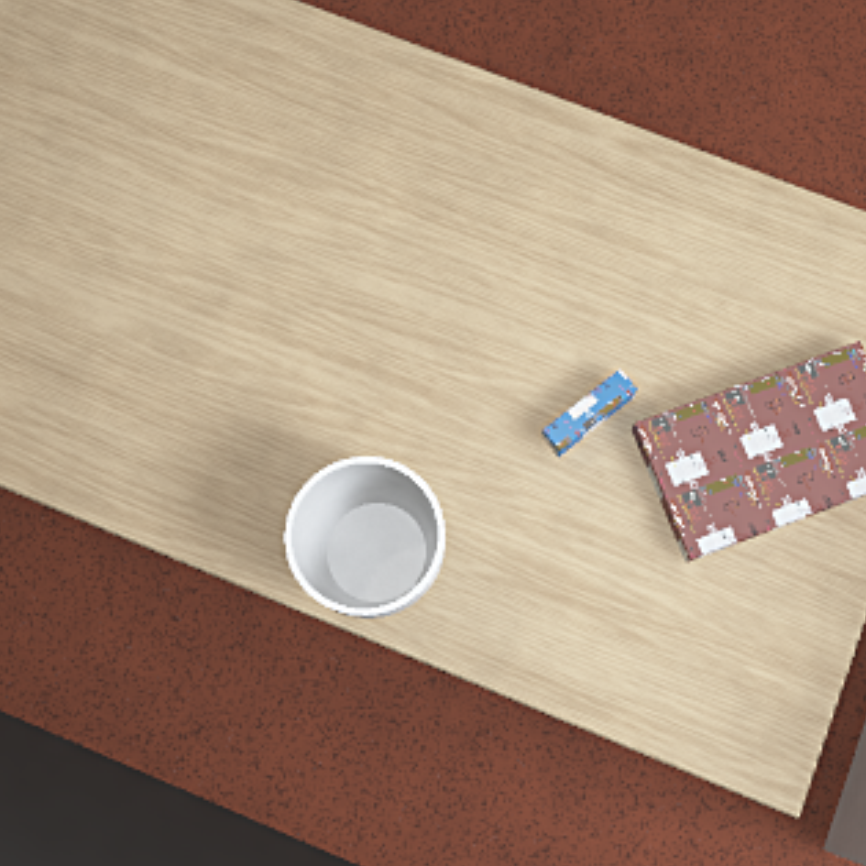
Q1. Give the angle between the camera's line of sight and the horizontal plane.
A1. 77 deg.

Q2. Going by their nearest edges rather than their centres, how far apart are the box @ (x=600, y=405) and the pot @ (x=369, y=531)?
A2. 112 millimetres.

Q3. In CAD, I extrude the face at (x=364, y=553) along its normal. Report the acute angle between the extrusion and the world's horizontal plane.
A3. 90 deg.

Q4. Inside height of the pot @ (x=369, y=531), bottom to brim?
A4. 98 millimetres.

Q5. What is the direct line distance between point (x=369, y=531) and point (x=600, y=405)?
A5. 216 millimetres.

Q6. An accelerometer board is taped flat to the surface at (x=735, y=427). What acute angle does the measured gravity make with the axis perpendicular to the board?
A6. 0 deg.

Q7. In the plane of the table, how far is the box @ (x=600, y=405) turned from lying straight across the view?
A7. 38 deg.

